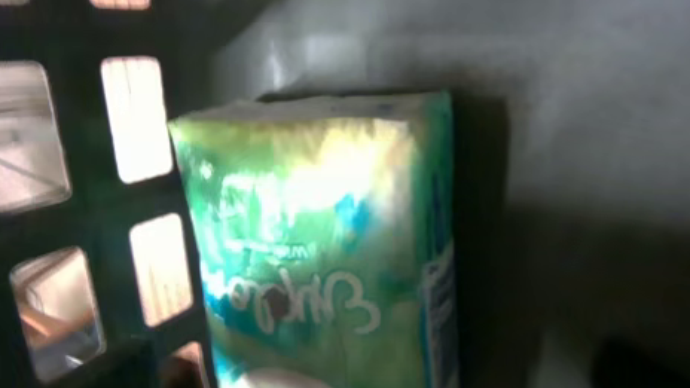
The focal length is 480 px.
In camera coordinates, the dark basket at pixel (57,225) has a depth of 9.5 centimetres.
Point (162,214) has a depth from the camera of 11.3 centimetres.
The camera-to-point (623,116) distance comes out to 8.0 centimetres.
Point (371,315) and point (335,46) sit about 5.6 centimetres from each other.
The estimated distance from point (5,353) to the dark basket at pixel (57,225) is 2.5 centimetres.
